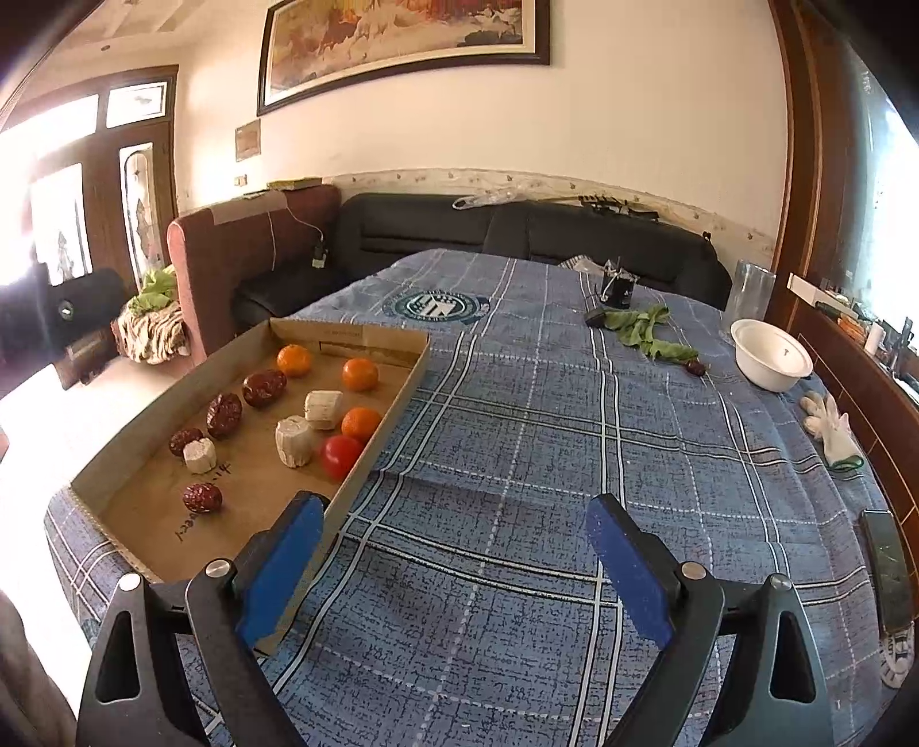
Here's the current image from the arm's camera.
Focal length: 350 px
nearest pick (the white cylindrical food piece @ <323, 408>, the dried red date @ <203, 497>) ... The dried red date.
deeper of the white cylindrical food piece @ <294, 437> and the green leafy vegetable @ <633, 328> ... The green leafy vegetable.
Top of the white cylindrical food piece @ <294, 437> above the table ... 3.9cm.
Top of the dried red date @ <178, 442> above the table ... 2.8cm.
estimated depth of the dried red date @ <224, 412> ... 24.4cm.
